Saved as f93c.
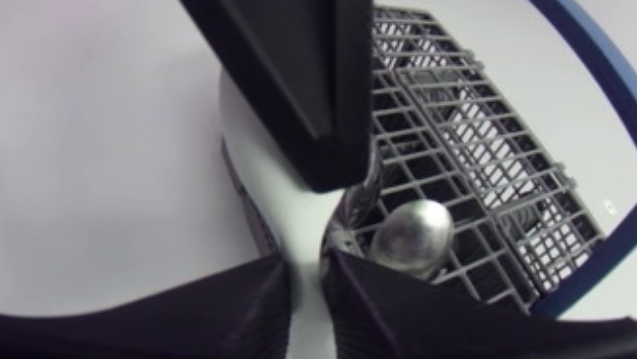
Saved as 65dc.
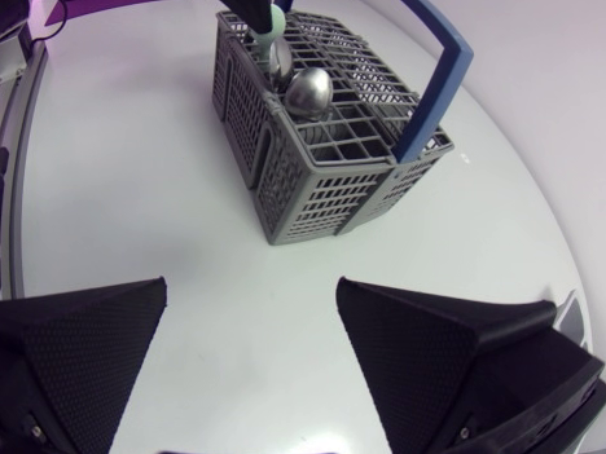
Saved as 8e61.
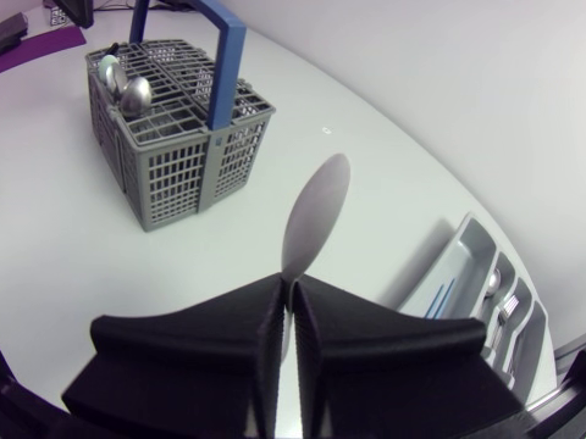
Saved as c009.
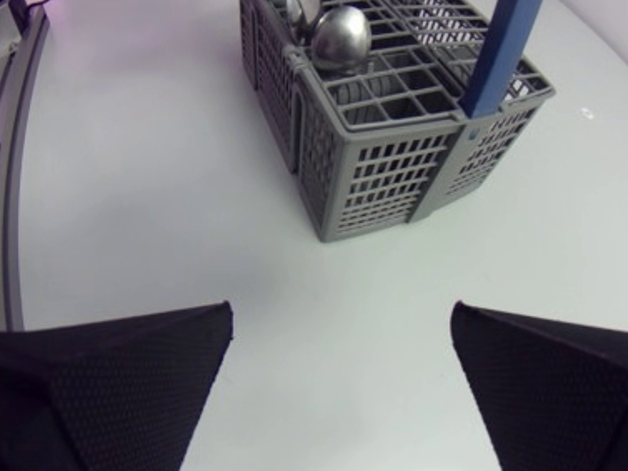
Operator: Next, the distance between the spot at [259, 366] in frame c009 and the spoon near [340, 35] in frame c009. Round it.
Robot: 8in
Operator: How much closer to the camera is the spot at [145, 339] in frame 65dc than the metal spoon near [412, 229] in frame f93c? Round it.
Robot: 3in
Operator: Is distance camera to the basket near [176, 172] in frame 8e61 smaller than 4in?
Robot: nope
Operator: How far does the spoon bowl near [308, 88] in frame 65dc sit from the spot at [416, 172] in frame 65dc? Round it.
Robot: 5in
